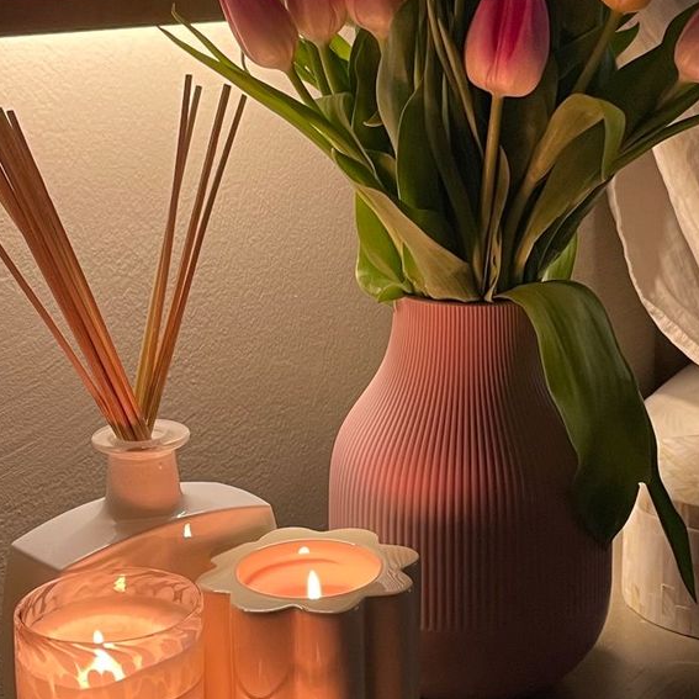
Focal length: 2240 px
Query: The ribbed pink vase at (475,498): how long (inches)? Digits only.
Result: 7.7
Query: 9 inches wide hole, the ribbed pink vase at (475,498) pass or not
Answer yes or no.
Result: Yes.
